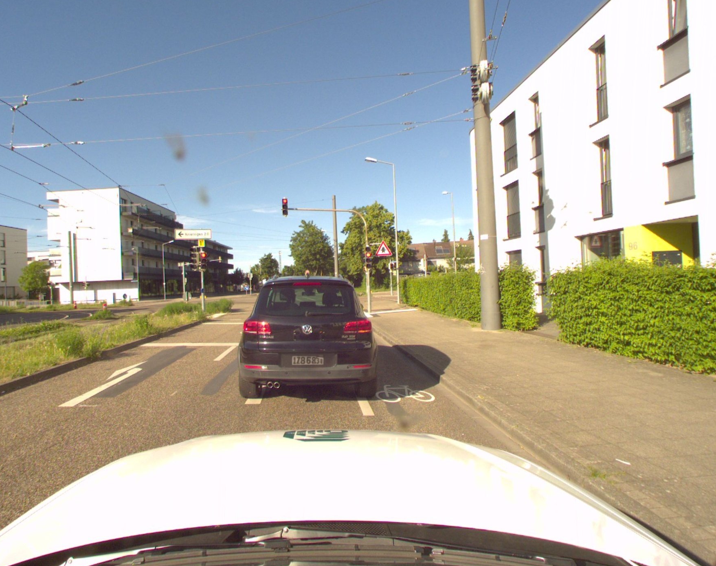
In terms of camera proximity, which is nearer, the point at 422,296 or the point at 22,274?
the point at 422,296

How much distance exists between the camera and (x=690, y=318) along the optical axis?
618 centimetres

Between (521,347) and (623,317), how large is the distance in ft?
5.72

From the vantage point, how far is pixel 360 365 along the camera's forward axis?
4.84 m

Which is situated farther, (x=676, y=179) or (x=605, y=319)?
(x=676, y=179)

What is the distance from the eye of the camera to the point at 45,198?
51.9 metres

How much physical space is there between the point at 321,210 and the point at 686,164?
13406mm

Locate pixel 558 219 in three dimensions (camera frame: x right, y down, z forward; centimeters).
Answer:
(683, -218, 1472)

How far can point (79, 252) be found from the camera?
5225 cm

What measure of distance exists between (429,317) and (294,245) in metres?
55.2

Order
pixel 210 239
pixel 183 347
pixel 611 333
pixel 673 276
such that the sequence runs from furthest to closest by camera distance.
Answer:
pixel 210 239, pixel 183 347, pixel 611 333, pixel 673 276

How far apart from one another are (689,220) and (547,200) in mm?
4938

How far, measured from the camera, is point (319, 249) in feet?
219

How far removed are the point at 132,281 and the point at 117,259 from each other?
152 inches

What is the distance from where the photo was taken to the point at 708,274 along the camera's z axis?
19.1 feet

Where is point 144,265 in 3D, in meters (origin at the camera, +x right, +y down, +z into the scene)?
(-34.81, -2.78, 60.03)

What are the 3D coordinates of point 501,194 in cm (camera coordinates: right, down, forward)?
(624, -392, 1863)

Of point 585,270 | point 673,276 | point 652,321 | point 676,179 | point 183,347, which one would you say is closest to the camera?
point 673,276

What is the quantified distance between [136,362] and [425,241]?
73652 mm

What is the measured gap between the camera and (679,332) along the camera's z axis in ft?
20.9

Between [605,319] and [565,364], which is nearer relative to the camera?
[565,364]

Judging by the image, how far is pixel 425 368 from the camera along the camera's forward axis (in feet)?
23.5

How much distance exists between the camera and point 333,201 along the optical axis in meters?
51.7
